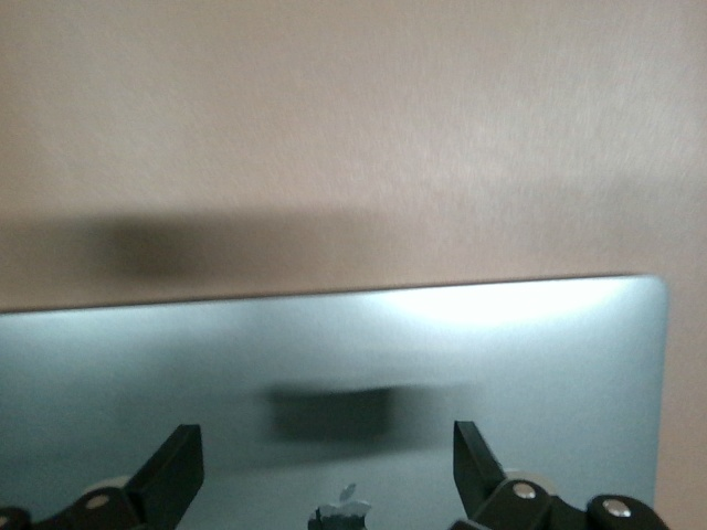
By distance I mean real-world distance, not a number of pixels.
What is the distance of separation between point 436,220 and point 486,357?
0.214 ft

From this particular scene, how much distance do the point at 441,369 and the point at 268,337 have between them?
7.7 cm

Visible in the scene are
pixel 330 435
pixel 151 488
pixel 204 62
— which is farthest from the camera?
pixel 330 435

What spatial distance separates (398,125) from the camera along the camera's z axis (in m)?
0.179

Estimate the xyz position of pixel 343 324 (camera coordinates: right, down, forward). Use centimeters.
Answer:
(-0.6, 2.3, 18.4)

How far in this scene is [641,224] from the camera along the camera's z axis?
19.2 centimetres

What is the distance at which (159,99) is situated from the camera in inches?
6.77

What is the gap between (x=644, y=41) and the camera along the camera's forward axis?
180 millimetres

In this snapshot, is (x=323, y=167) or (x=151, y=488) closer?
(x=151, y=488)

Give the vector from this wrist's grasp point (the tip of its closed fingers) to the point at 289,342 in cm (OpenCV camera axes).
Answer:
(-1.8, -3.1, 1.9)

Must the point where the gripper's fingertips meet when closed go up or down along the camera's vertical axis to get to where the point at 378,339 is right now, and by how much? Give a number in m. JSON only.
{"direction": "up", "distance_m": 0.032}

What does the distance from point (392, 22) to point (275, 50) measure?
0.160 ft

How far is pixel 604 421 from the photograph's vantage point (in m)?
0.200

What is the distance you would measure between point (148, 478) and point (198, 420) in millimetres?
72

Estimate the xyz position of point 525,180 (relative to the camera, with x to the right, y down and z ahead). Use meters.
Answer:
(0.073, -0.039, 0.186)

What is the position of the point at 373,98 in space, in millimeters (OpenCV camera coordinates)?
(7, -71, 177)

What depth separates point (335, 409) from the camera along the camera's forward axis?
0.622 ft

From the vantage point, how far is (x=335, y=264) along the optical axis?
7.35 inches

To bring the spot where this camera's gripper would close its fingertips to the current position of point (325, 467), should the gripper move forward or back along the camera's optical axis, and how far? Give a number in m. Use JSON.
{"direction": "forward", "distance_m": 0.030}

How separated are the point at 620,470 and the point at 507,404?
0.069m

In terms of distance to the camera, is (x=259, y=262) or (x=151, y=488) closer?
(x=151, y=488)

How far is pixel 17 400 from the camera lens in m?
0.180

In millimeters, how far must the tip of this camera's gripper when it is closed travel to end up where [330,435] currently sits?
30

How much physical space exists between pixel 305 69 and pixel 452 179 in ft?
0.250

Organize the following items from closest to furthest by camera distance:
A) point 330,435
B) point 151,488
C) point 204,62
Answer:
point 151,488, point 204,62, point 330,435

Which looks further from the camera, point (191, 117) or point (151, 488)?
point (191, 117)

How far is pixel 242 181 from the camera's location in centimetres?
17.9
